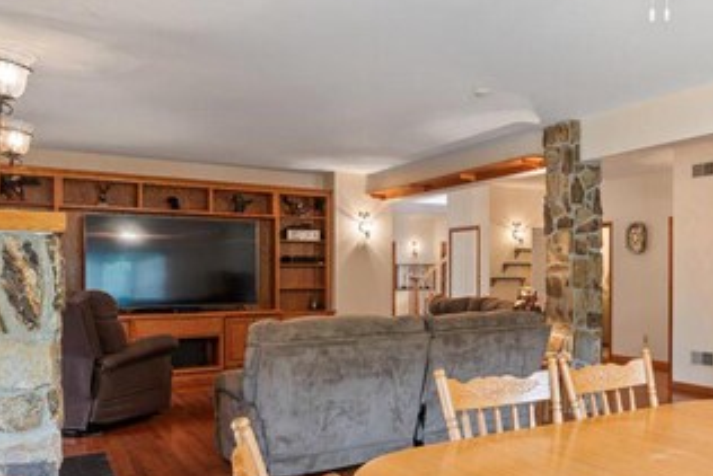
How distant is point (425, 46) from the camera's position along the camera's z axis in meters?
3.83

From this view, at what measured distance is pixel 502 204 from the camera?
30.6ft

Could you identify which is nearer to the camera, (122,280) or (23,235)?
(23,235)

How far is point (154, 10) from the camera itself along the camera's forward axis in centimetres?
362

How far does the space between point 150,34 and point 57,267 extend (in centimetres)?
183

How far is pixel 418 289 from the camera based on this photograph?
12.4m

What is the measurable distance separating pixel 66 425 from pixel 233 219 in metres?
3.41

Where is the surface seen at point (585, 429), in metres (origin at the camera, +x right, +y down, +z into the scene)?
(0.69, 0.58, 1.86)

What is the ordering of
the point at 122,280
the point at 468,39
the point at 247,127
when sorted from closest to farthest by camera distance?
the point at 468,39, the point at 247,127, the point at 122,280

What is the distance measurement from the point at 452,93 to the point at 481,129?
124cm

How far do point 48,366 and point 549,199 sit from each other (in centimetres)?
420

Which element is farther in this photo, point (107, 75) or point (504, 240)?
point (504, 240)

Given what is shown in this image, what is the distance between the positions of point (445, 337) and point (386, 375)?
450 millimetres

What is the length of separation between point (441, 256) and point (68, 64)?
870cm

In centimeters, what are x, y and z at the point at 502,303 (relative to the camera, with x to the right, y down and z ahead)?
(132, 59, 575)

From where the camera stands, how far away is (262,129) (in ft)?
20.8

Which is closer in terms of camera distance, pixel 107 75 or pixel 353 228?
pixel 107 75

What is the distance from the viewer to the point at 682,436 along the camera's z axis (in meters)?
1.72

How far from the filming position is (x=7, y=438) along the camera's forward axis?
2.55 metres

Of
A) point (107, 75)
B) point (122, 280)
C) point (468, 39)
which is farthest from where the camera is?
point (122, 280)

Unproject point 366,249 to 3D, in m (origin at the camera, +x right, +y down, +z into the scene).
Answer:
(0.19, 0.16, 8.73)

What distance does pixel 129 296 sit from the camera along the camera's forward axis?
7.64 m

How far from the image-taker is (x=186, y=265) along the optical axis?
25.9ft
